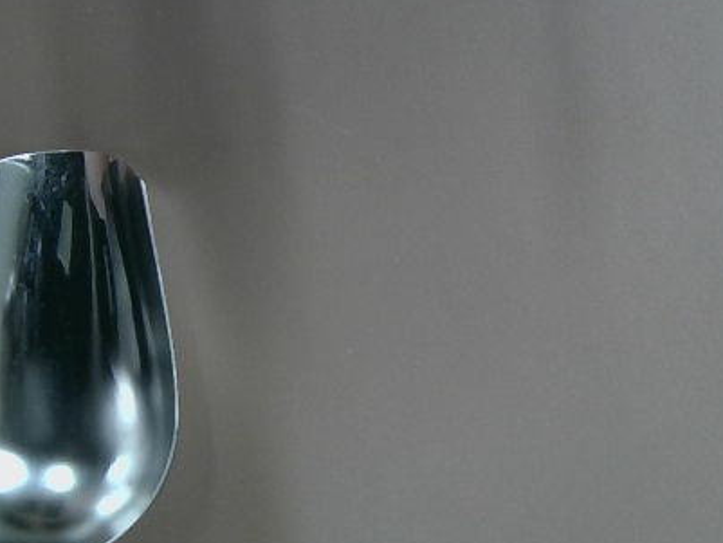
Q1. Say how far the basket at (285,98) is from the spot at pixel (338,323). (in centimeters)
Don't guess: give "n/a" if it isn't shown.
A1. n/a

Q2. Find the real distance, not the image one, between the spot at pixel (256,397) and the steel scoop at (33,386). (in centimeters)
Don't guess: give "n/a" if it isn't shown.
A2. Around 8.3 centimetres

